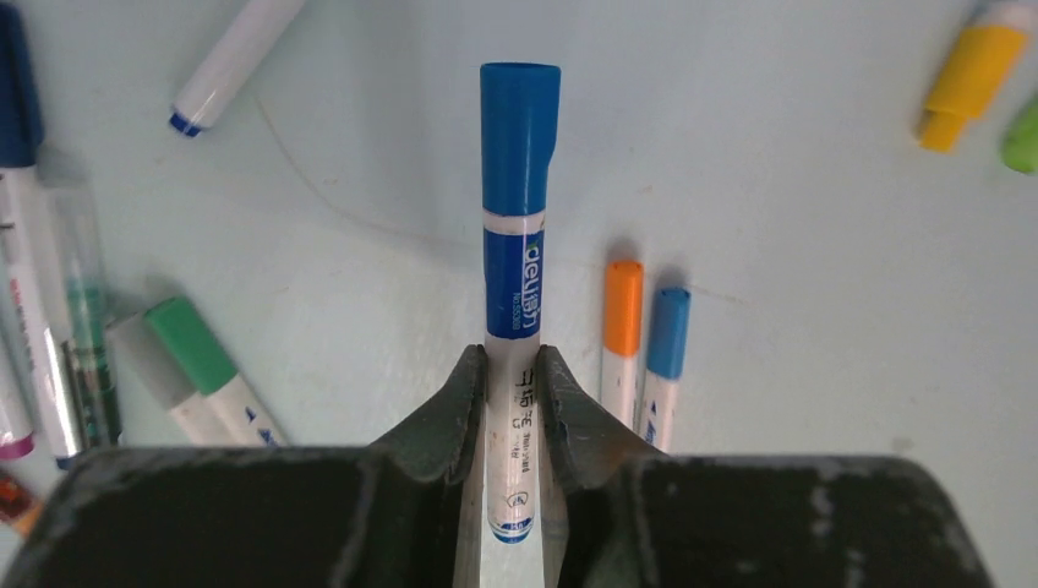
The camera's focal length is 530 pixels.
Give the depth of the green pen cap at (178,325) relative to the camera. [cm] 16 centimeters.
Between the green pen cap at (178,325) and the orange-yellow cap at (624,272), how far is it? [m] 0.14 meters.
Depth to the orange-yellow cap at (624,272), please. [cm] 17 centimeters.
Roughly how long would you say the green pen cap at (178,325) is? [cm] 3 centimeters.
